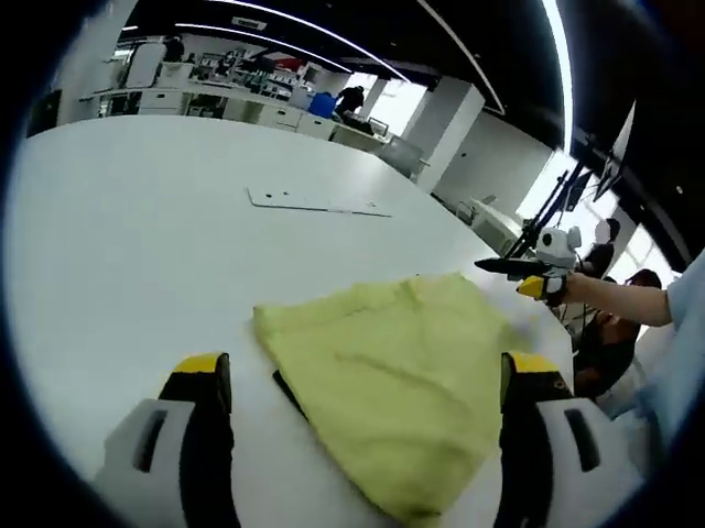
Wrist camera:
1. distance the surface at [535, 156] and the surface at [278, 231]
523 centimetres
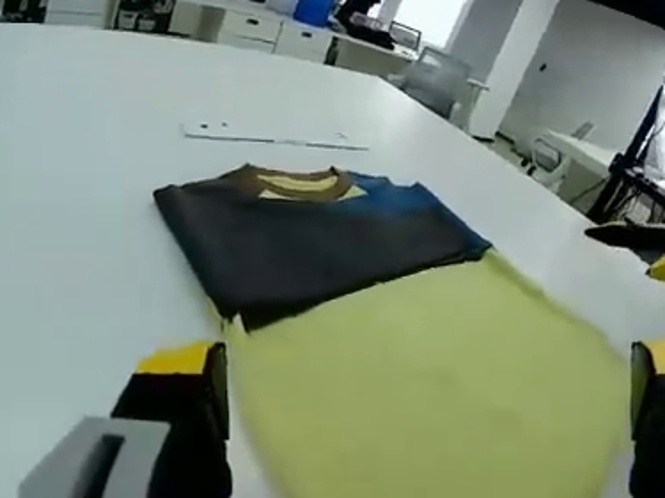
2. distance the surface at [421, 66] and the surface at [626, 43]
319 centimetres
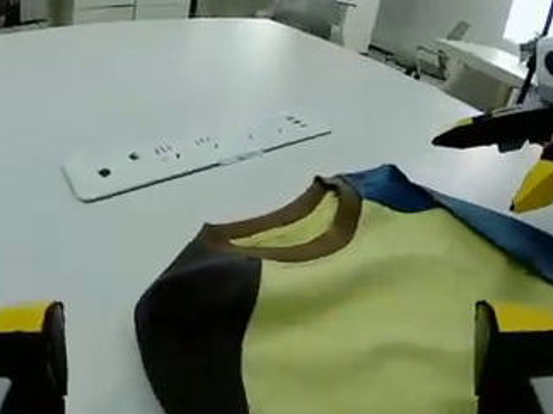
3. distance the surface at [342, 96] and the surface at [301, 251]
36 centimetres
